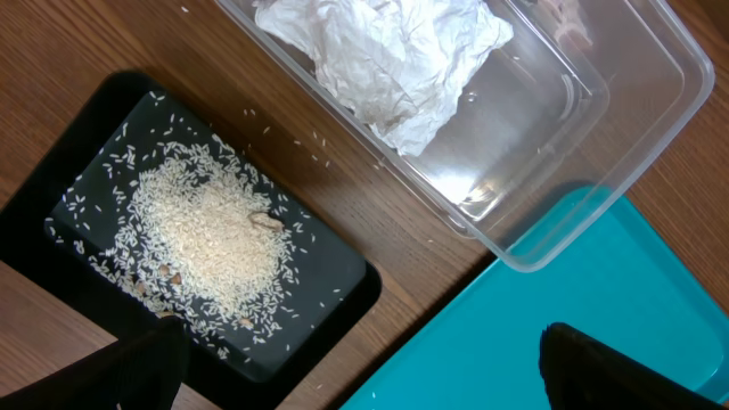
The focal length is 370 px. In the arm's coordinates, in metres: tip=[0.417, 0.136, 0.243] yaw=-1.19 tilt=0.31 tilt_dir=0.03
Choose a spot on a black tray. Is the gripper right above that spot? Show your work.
Black tray: pixel (242, 383)
Where the gripper would land: (336, 197)
Gap right in the picture ≈ -0.094 m
Gap up in the picture ≈ -0.186 m
Picture right, in the arm's axes = (cos(yaw), sin(yaw)) = (cos(-1.19), sin(-1.19)) = (0.372, -0.928)
Picture up, in the arm's axes = (-sin(yaw), cos(yaw)) = (0.928, 0.372)
Move = gap right * picture right + gap up * picture up = -0.094 * (0.372, -0.928) + (-0.186) * (0.928, 0.372) = (-0.208, 0.018) m
New position = tip + move = (0.417, 0.136) + (-0.208, 0.018) = (0.209, 0.154) m
Distance to move = sqrt((-0.208)^2 + 0.018^2) = 0.209 m
Lined up (within 0.02 m)? 0.209 >= 0.02, so no
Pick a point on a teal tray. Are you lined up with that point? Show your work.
Teal tray: pixel (616, 288)
Where the gripper would land: (336, 197)
Gap right in the picture ≈ 0.287 m
Gap up in the picture ≈ -0.096 m
Picture right, in the arm's axes = (cos(yaw), sin(yaw)) = (cos(-1.19), sin(-1.19)) = (0.372, -0.928)
Picture up, in the arm's axes = (-sin(yaw), cos(yaw)) = (0.928, 0.372)
Move = gap right * picture right + gap up * picture up = 0.287 * (0.372, -0.928) + (-0.096) * (0.928, 0.372) = (0.018, -0.302) m
New position = tip + move = (0.417, 0.136) + (0.018, -0.302) = (0.435, -0.166) m
Distance to move = sqrt(0.018^2 + (-0.302)^2) = 0.303 m
Lined up (within 0.02 m)? 0.303 >= 0.02, so no
